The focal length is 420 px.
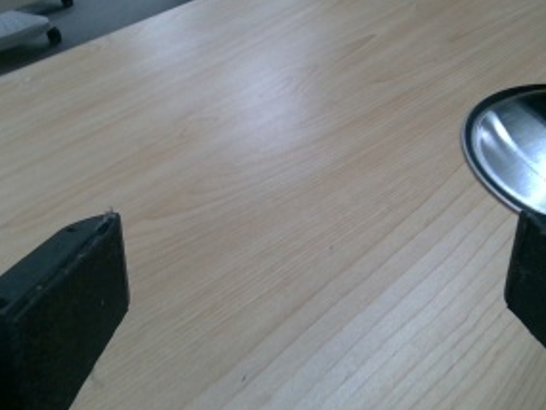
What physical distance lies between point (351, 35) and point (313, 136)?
5.60 inches

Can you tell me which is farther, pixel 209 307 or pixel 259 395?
pixel 209 307

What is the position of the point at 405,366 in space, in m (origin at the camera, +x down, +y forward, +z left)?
(0.071, 0.182, -0.058)

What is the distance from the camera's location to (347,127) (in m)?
0.290

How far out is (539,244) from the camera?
0.084 m

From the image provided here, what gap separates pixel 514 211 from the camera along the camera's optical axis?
9.17 inches

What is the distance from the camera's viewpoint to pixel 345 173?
26.1cm

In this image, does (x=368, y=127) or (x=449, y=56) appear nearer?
(x=368, y=127)

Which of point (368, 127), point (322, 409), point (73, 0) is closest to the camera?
point (322, 409)

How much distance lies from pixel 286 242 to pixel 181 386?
9.0 centimetres

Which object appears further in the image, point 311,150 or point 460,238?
point 311,150

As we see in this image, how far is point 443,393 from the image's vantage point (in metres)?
0.174

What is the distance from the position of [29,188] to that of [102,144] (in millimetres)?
56

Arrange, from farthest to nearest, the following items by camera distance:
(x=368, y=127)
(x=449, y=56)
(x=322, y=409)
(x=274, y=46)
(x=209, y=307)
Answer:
(x=274, y=46) → (x=449, y=56) → (x=368, y=127) → (x=209, y=307) → (x=322, y=409)

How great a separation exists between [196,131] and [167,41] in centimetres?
14.0

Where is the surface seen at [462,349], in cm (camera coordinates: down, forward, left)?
(6.5, 18.5, -8.5)

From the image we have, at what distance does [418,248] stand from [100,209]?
18.8 cm

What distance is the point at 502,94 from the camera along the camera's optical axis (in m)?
0.296

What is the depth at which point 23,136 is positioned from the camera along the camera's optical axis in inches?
12.14

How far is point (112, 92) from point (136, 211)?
137 millimetres

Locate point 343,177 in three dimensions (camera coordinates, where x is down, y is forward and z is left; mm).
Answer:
(-17, 260, -44)

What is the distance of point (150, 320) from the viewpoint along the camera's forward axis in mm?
204

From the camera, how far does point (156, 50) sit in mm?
377
